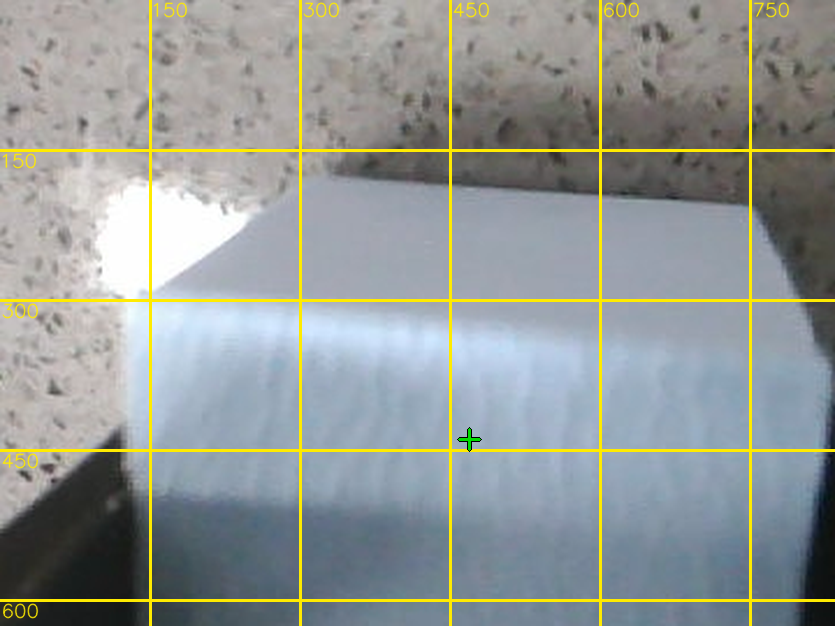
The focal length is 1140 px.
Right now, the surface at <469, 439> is two centimetres from the gripper tips.
